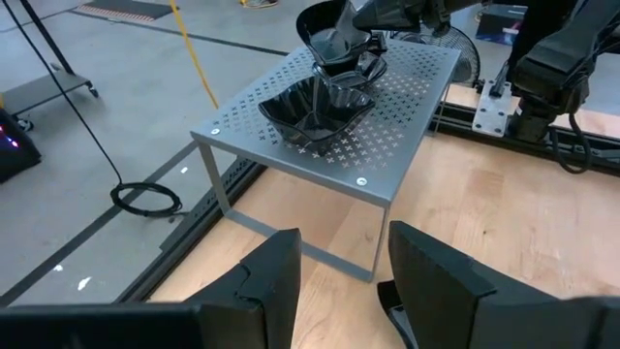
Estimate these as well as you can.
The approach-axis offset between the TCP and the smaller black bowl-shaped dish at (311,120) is 25.0 centimeters.
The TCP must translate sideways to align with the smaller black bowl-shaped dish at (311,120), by 1.2 centimeters to the left.
